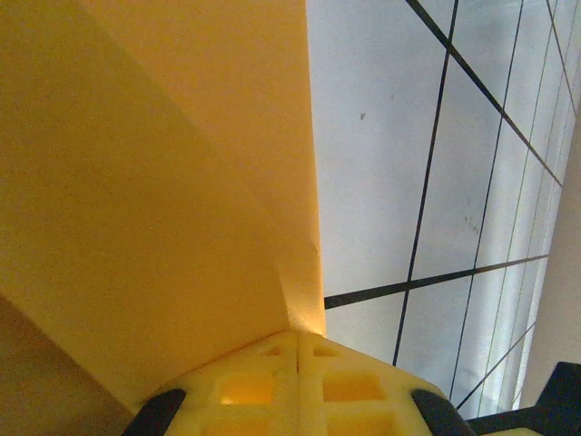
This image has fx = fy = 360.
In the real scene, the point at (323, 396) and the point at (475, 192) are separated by 17.8 cm, point to point.
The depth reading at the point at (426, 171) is 14.7 cm.
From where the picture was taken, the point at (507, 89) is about 22.0 cm away.
